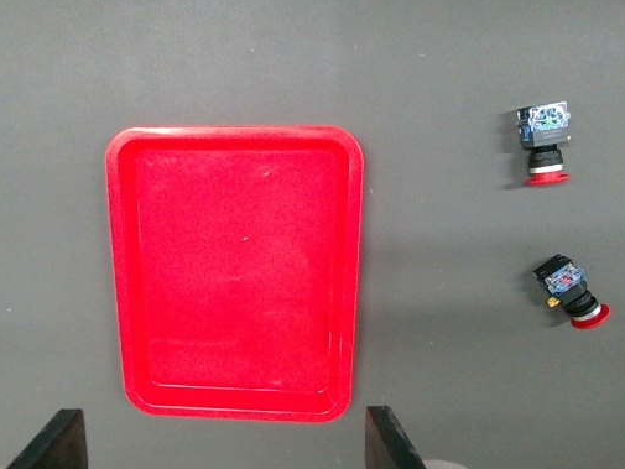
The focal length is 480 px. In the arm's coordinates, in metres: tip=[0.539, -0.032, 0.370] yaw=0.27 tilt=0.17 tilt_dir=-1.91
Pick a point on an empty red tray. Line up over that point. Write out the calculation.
Empty red tray: at (235, 271)
Going straight down, the gripper lands at: (281, 237)
Gap right in the image ≈ -0.051 m
Gap up in the image ≈ -0.039 m
Image right, in the arm's axes = (cos(yaw), sin(yaw)) = (cos(0.27), sin(0.27)) = (0.964, 0.267)
Image up, in the arm's axes = (-sin(yaw), cos(yaw)) = (-0.267, 0.964)
Move = gap right · image right + gap up · image up = -0.051 · (0.964, 0.267) + (-0.039) · (-0.267, 0.964) = (-0.039, -0.051) m
New position = tip + move = (0.539, -0.032) + (-0.039, -0.051) = (0.500, -0.083) m
Distance to move = √((-0.039)² + (-0.051)²) = 0.064 m
Lined up already (within 0.02 m)? 0.064 ≥ 0.02, so no
